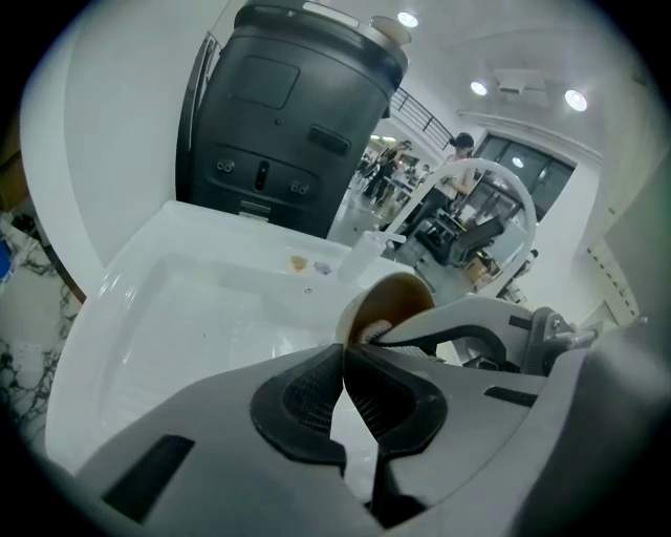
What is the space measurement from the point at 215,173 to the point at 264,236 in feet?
0.98

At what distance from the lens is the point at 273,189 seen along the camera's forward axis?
1.424 feet

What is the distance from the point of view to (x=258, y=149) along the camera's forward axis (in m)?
0.35

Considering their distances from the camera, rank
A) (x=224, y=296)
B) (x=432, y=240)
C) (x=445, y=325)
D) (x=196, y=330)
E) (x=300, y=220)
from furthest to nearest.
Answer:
(x=432, y=240) → (x=300, y=220) → (x=224, y=296) → (x=196, y=330) → (x=445, y=325)

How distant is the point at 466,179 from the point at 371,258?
5.879ft

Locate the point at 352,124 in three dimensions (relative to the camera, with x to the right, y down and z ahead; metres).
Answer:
(0.036, -0.399, 0.352)

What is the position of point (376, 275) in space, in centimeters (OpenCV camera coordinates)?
(10.1, 1.8, 42.6)

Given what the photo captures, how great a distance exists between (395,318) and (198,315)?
286 millimetres

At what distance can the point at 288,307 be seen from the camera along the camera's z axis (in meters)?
0.34

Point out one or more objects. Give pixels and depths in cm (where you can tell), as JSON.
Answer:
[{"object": "black appliance", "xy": [283, 115]}, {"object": "bowl", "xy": [398, 299], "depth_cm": 14.1}]

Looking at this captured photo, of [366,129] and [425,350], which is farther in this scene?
[366,129]

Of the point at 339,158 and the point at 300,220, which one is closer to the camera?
the point at 339,158

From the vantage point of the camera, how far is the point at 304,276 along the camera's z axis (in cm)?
32.4

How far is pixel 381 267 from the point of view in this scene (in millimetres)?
453

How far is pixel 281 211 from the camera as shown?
48.8cm

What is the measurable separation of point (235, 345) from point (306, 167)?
1.527ft

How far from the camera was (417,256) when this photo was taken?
1982 millimetres

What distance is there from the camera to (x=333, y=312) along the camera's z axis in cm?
39.0
